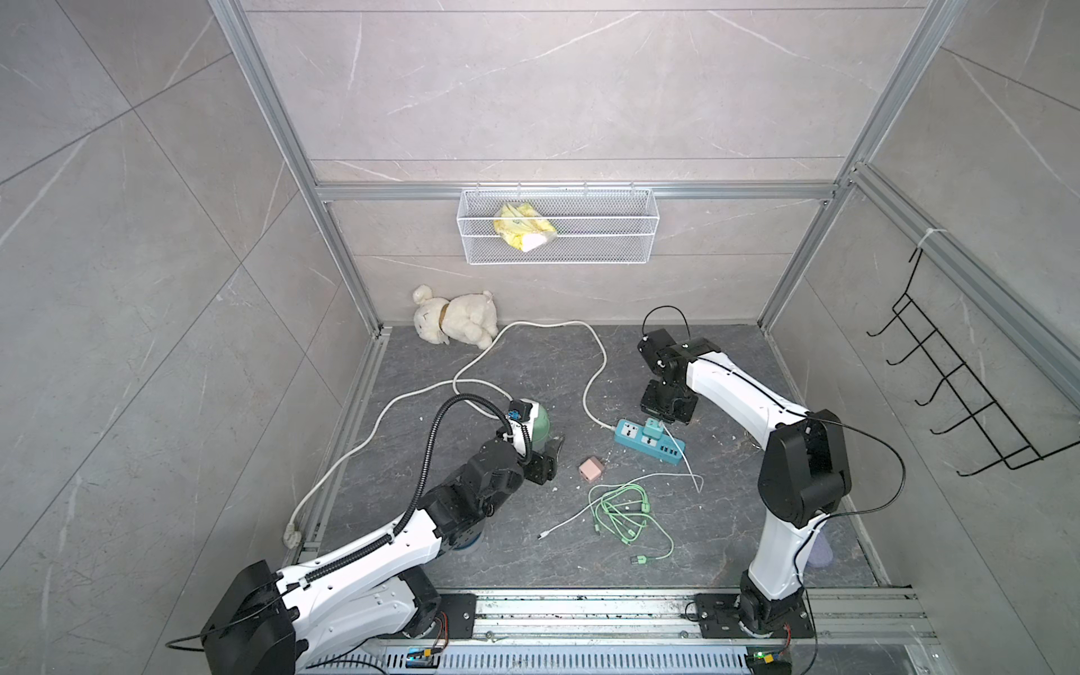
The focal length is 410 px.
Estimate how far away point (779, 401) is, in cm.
55.1
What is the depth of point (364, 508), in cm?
88.8
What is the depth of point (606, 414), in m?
1.033
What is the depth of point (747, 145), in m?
0.879
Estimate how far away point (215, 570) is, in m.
0.429
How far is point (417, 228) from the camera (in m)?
1.031
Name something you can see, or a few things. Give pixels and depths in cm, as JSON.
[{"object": "yellow packet in basket", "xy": [521, 225], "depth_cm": 86.6}, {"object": "pink USB charger adapter", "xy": [590, 469], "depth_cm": 92.0}, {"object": "green USB cable", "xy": [619, 512], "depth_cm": 82.2}, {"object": "white plush teddy bear", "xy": [466, 318], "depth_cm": 112.3}, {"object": "black wire hook rack", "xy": [1015, 451], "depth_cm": 59.3}]
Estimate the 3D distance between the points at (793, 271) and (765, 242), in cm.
12.6
